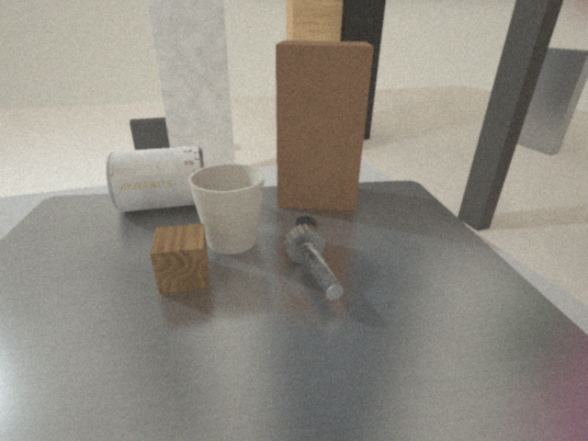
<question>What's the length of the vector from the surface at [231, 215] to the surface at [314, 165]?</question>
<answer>Approx. 140 millimetres</answer>
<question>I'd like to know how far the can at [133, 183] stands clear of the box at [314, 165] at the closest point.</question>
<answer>Approx. 87 millimetres</answer>
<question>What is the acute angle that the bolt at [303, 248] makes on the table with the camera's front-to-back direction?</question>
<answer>Approx. 18 degrees</answer>
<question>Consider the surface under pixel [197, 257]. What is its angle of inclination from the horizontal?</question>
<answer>Approx. 90 degrees</answer>
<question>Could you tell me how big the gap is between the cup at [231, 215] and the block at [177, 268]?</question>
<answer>Approx. 10 millimetres</answer>
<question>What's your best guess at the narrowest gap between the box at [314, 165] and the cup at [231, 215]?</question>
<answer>Approx. 55 millimetres</answer>
